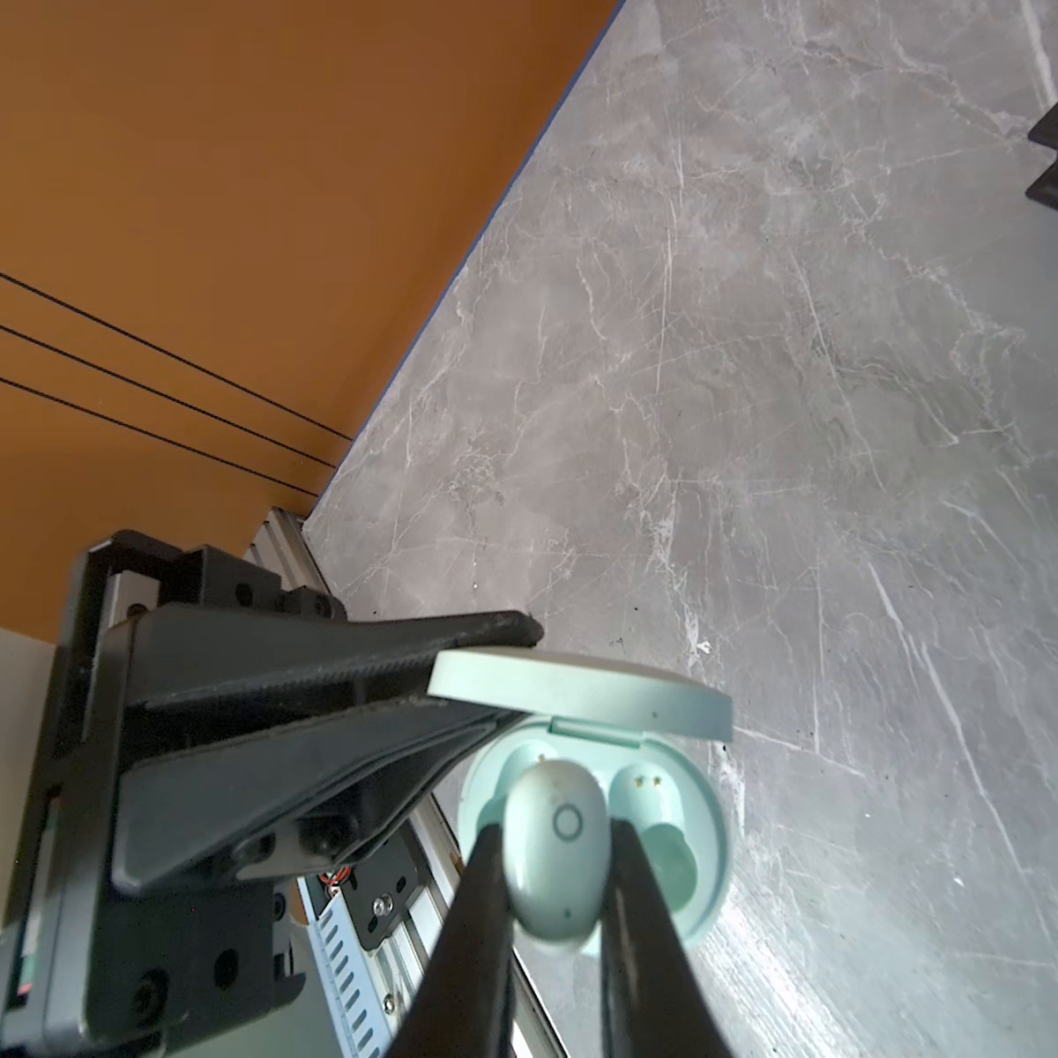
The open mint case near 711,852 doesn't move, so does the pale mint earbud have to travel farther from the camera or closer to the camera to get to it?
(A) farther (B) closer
A
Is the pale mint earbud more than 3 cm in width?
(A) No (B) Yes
A
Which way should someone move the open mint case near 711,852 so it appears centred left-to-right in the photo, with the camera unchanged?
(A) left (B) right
A
